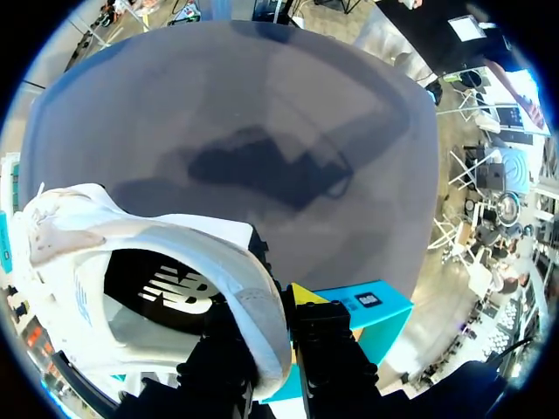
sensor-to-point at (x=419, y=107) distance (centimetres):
38.2
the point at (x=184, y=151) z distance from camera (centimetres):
29.0
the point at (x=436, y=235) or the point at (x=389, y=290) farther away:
point at (x=436, y=235)
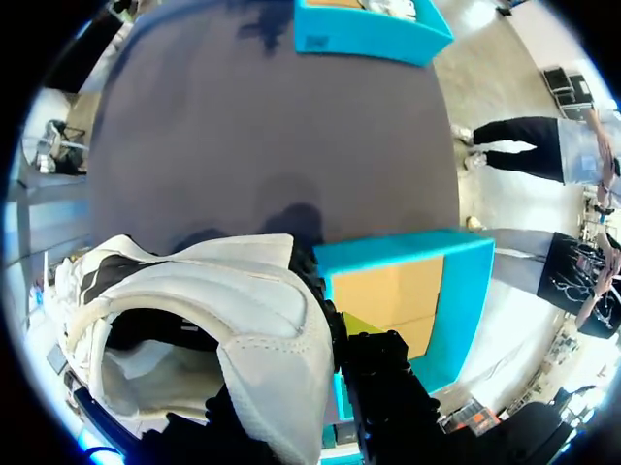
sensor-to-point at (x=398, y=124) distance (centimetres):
34.3
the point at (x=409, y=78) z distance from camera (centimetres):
32.3
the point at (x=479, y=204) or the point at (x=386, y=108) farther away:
point at (x=479, y=204)
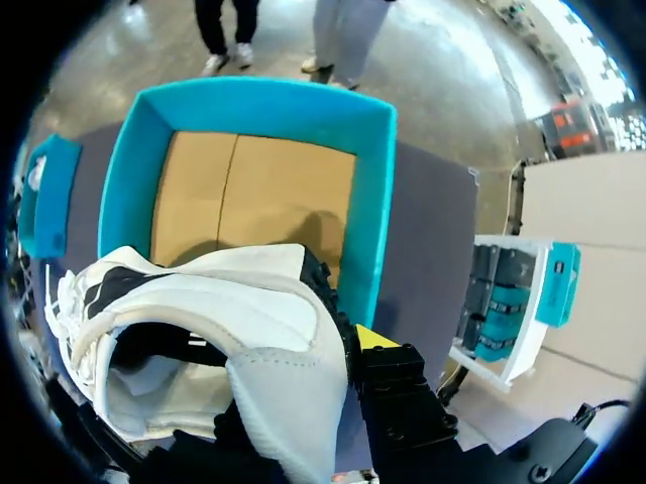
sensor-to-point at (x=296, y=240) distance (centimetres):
33.6
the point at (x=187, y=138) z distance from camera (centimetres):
27.5
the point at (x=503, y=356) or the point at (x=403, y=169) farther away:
point at (x=503, y=356)
